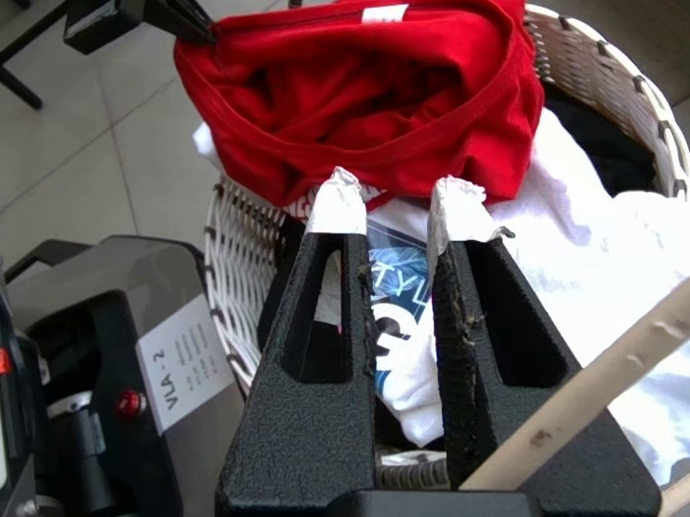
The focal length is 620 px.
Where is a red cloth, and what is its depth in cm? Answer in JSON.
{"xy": [400, 101], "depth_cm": 40.8}
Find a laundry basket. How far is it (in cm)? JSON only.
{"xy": [585, 66], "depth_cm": 44.5}
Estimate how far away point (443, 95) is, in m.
0.384
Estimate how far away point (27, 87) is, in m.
1.432
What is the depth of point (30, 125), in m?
1.359
